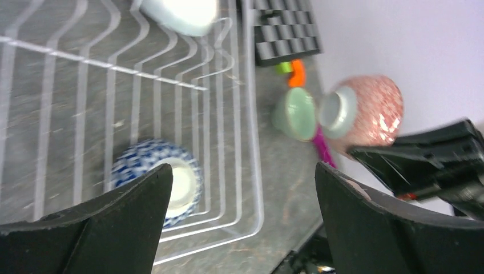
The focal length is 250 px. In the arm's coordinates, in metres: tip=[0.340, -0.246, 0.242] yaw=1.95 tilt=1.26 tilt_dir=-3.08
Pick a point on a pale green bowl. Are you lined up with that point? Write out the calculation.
Pale green bowl: pixel (289, 123)
Spot straight below the gripper: (116, 186)
Gap right in the image ≈ 0.283 m
Gap up in the image ≈ 0.129 m
Image right, in the arm's axes = (cos(yaw), sin(yaw)) = (cos(1.95), sin(1.95)) = (-0.370, 0.929)
Image up, in the arm's axes = (-sin(yaw), cos(yaw)) = (-0.929, -0.370)
Move = gap right * image right + gap up * image up = 0.283 * (-0.370, 0.929) + 0.129 * (-0.929, -0.370) = (-0.225, 0.215) m
Target = tip + move = (0.340, -0.246) + (-0.225, 0.215) = (0.115, -0.031) m
Distance to move = sqrt((-0.225)^2 + 0.215^2) = 0.311 m
Lined up (within 0.02 m)? 0.311 >= 0.02, so no
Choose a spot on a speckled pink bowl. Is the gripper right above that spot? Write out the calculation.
Speckled pink bowl: pixel (360, 114)
Spot straight below the gripper: (116, 186)
Gap right in the image ≈ 0.179 m
Gap up in the image ≈ 0.076 m
Image right, in the arm's axes = (cos(yaw), sin(yaw)) = (cos(1.95), sin(1.95)) = (-0.370, 0.929)
Image up, in the arm's axes = (-sin(yaw), cos(yaw)) = (-0.929, -0.370)
Move = gap right * image right + gap up * image up = 0.179 * (-0.370, 0.929) + 0.076 * (-0.929, -0.370) = (-0.137, 0.138) m
Target = tip + move = (0.340, -0.246) + (-0.137, 0.138) = (0.203, -0.108) m
Distance to move = sqrt((-0.137)^2 + 0.138^2) = 0.194 m
Lined up (within 0.02 m)? 0.194 >= 0.02, so no
